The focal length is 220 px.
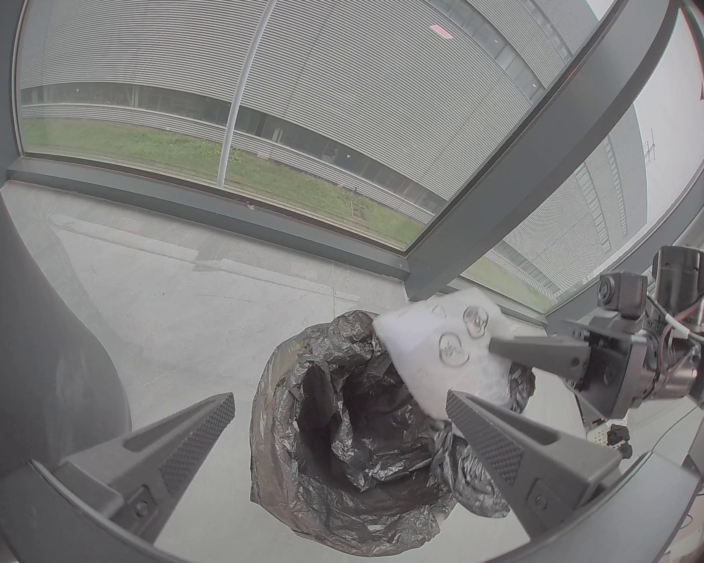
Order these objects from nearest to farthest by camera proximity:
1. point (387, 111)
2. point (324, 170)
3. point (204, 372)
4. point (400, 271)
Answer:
point (204, 372) → point (387, 111) → point (324, 170) → point (400, 271)

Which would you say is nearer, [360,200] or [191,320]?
[191,320]

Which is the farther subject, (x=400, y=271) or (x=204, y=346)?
(x=400, y=271)

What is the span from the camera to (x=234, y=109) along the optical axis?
371 mm

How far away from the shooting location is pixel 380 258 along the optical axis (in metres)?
0.694

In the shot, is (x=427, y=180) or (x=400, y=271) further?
(x=400, y=271)

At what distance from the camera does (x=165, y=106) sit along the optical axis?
1.045ft

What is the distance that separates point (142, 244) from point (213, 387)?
355mm

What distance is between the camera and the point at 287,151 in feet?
1.545

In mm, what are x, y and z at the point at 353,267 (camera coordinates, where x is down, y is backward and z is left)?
(-43, -679, -6)

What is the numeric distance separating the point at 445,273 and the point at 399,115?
1.400 feet

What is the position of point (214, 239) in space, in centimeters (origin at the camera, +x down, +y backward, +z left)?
(-10.3, -48.7, 33.2)

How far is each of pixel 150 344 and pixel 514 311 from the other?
149.4cm

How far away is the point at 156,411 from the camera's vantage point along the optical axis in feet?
0.806

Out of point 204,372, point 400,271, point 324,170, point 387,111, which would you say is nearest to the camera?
point 204,372

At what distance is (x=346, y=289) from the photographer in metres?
0.614

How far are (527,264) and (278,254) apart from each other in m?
1.184

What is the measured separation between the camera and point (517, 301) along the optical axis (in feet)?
3.938

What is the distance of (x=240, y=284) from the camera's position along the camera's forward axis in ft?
1.511

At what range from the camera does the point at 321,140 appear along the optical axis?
0.461 metres

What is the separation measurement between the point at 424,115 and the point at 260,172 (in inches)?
16.26

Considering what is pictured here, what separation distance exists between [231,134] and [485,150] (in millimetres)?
631

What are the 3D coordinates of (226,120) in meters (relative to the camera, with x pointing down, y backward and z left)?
(-0.356, -0.386, 0.270)
